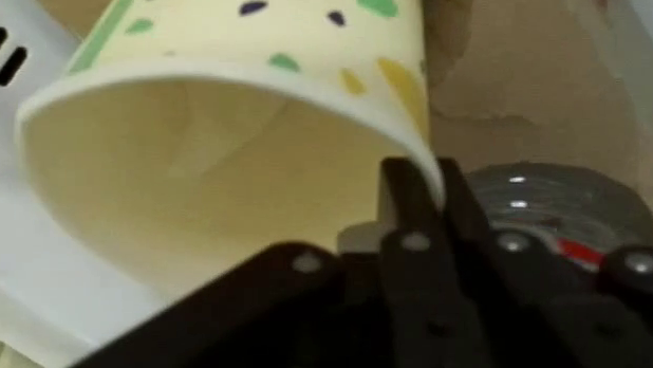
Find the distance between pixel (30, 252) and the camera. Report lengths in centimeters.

30

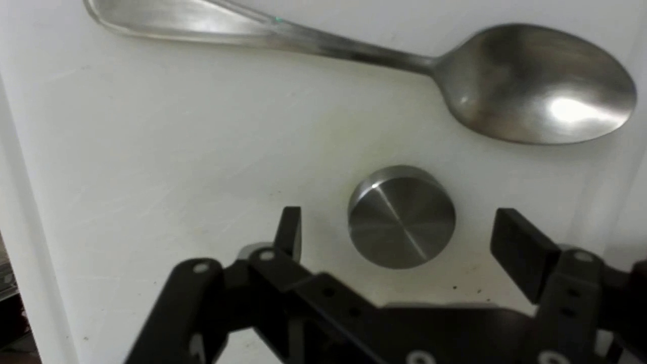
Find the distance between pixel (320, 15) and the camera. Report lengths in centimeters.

14

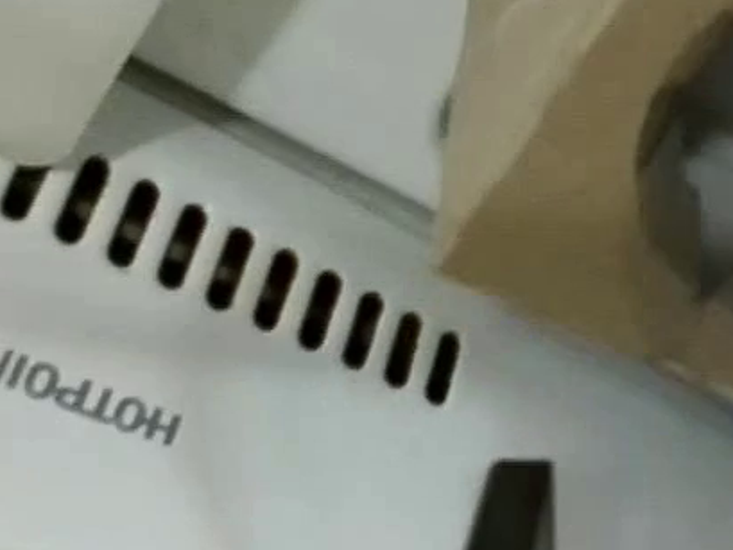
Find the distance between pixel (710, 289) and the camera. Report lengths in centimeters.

20

